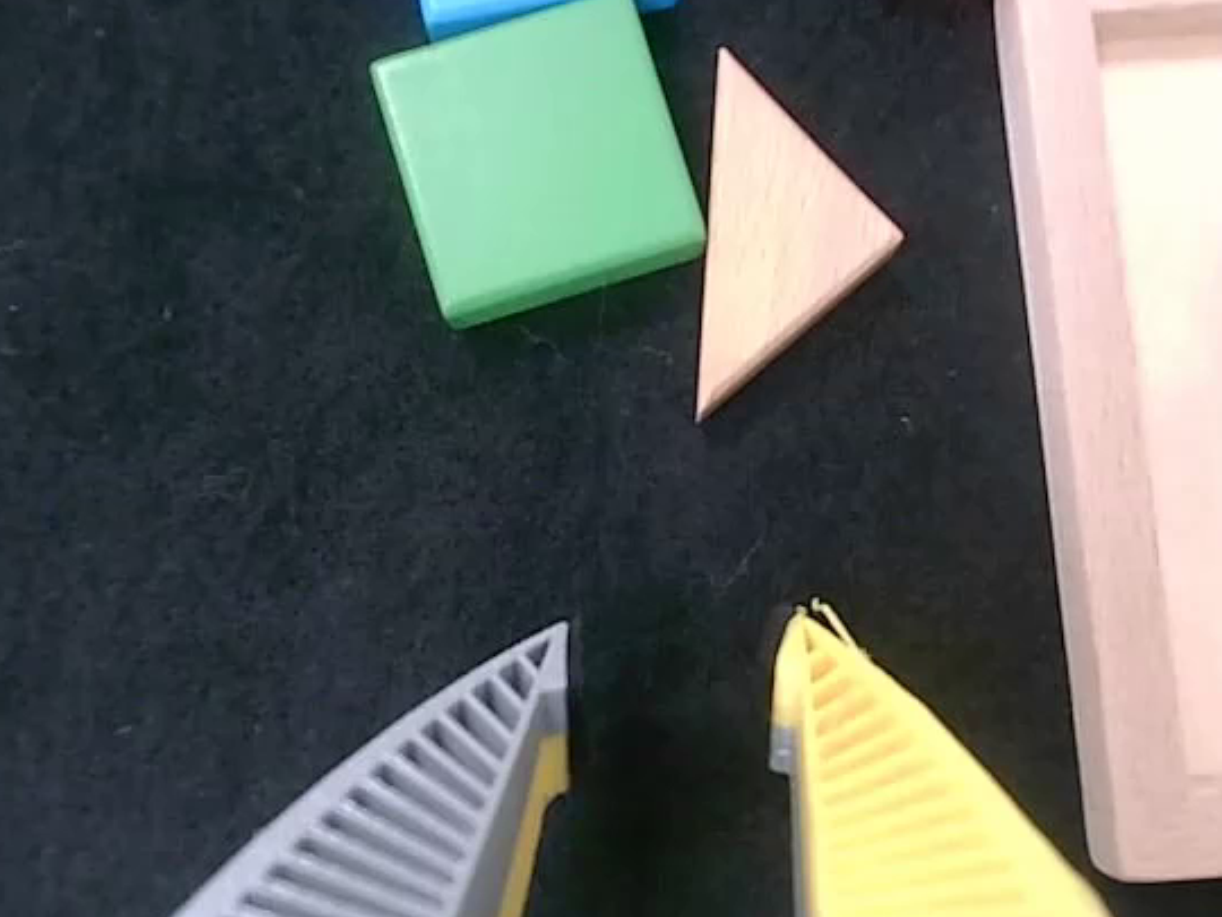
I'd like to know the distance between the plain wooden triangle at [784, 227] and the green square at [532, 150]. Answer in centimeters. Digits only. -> 3.3
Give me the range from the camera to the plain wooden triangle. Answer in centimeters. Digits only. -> 13.1
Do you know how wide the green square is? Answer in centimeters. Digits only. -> 3.5
